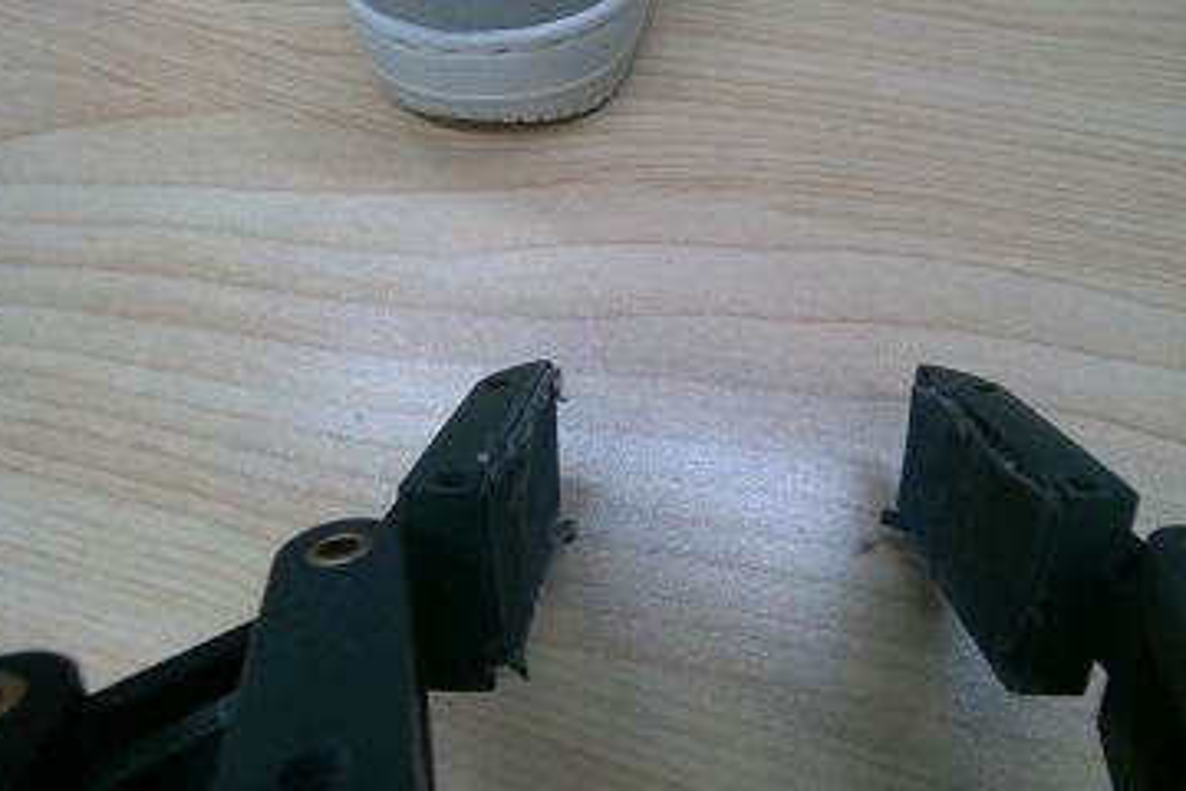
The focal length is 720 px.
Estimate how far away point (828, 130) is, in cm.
14.9
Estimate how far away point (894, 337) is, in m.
0.124
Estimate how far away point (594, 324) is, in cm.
12.4
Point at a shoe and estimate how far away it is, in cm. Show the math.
Pixel: (502, 57)
Edges: (370, 62), (634, 62)
Size in pixels = 634 - 370 = 264 px
Actual size ≈ 5.1 cm
Depth = focal length * actual size / size in pixels = 720 * 5.1 / 264 = 13.9 cm
